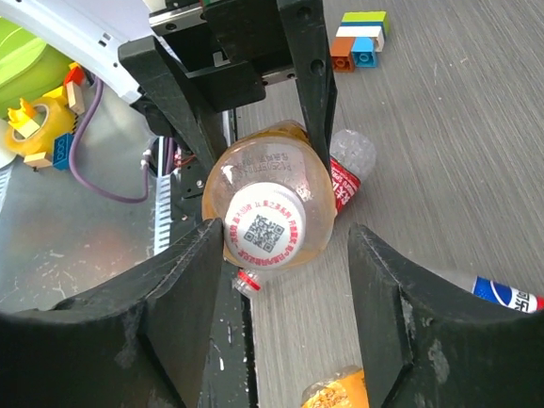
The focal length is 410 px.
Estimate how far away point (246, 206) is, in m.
0.145
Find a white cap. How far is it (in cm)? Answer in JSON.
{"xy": [264, 219], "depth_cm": 14.4}
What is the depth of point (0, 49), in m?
0.992
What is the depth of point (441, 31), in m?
0.574
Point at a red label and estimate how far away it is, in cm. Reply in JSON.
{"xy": [345, 181], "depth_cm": 46.3}
